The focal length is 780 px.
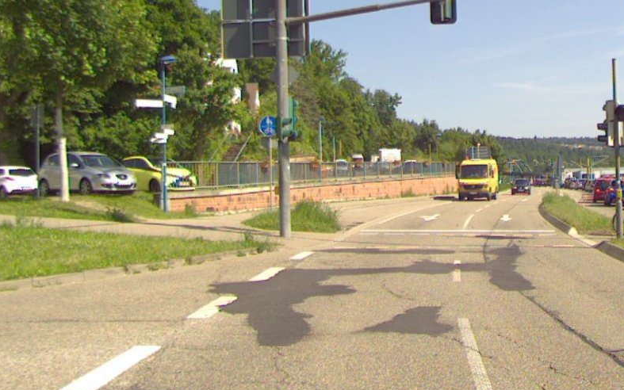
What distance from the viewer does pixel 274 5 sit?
19.7 m

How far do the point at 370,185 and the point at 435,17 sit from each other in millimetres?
31574

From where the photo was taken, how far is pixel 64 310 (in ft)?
30.8

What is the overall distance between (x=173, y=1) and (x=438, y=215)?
27.2 m

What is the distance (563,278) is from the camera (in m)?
11.1

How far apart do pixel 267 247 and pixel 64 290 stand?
600cm

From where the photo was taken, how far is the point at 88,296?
33.7 ft

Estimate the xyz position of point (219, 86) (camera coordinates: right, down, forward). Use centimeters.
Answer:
(-369, -432, 3316)

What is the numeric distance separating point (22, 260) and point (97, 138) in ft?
119

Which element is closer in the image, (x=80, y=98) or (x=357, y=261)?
(x=357, y=261)

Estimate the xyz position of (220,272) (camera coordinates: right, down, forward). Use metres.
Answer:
(-1.34, 1.13, 12.45)

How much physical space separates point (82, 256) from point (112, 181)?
15.5m

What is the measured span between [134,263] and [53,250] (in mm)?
1533

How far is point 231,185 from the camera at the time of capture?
31.1 meters

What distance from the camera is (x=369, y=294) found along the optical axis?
1000cm

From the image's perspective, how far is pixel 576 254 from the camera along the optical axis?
46.2ft

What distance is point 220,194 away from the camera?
98.8 ft

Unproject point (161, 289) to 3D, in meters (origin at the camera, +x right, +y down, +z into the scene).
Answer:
(-1.94, 1.20, 10.93)

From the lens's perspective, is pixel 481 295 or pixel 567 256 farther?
pixel 567 256

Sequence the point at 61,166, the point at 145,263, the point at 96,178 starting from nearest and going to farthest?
the point at 145,263 → the point at 61,166 → the point at 96,178

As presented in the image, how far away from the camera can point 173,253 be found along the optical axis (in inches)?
564

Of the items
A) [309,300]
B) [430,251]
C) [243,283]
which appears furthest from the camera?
[430,251]

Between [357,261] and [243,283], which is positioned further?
[357,261]
